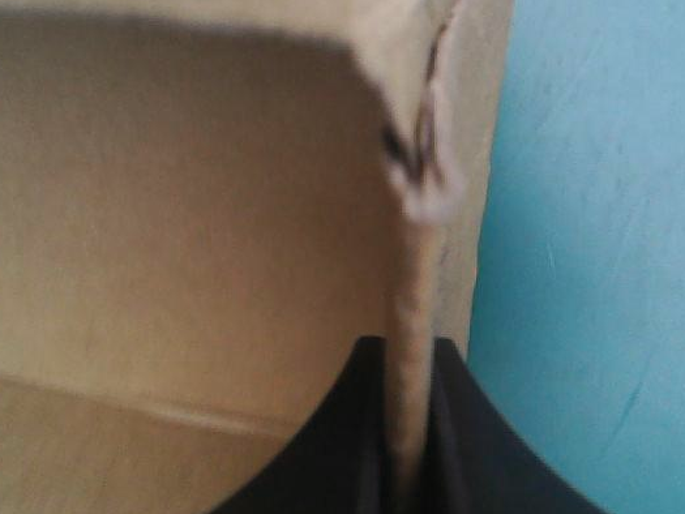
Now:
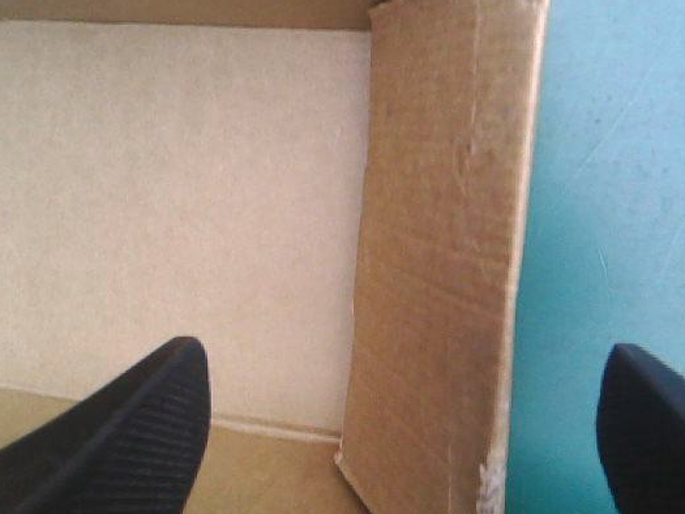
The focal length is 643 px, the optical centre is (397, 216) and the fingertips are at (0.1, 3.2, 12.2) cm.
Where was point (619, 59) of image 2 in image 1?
[571, 15]
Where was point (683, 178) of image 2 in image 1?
[639, 156]
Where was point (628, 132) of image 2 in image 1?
[580, 102]
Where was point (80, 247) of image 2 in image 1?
out of view
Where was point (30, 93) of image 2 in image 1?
out of view
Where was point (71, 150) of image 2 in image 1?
out of view
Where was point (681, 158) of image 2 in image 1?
[638, 132]
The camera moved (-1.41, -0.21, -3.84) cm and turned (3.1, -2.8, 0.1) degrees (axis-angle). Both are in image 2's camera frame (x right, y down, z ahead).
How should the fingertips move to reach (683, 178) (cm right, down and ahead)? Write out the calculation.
Same point in image 1: (639, 156)
Lens distortion: too large to triangulate
Depth ≈ 24.6 cm
Right of the camera ≈ 10.8 cm
Down from the camera ≈ -1.4 cm
From the fingertips = (right, down, depth) - fingertips = (10.8, -1.4, 24.6) - (0.1, 3.2, 12.2) = (10.7, -4.6, 12.4) cm
Between the fingers? no
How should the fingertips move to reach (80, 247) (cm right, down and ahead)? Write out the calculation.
Same point in image 1: out of view, so can't triangulate
Depth ≈ 29.4 cm
Right of the camera = (x - centre x) * depth / focal length = (80 - 397) * 29.4 / 643 = -14.5 cm
Down from the camera = (y - centre y) * depth / focal length = (247 - 216) * 29.4 / 643 = 1.4 cm
From the fingertips = (right, down, depth) - fingertips = (-14.5, 1.4, 29.4) - (0.1, 3.2, 12.2) = (-14.6, -1.8, 17.2) cm
Between the fingers? no
